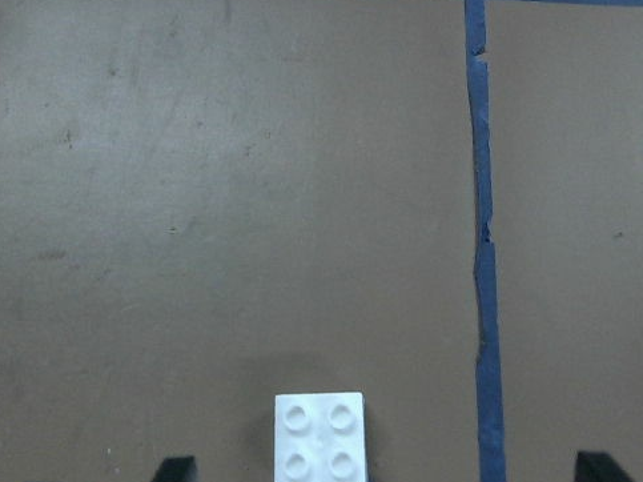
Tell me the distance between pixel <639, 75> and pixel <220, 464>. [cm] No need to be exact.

Somewhere around 25cm.

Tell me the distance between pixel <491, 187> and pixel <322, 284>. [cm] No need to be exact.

Somewhere around 9cm.

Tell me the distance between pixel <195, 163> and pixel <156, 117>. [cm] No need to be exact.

Somewhere around 3cm.

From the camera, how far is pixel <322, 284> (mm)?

Its depth is about 257mm.

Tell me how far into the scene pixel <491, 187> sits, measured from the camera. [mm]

269mm, roughly.

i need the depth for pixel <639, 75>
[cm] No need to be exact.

29cm from the camera.

